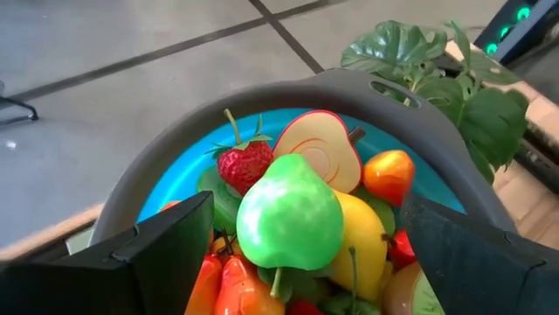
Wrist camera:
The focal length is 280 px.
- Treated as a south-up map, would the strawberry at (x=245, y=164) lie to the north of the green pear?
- No
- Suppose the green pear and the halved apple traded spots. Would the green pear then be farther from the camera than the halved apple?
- Yes
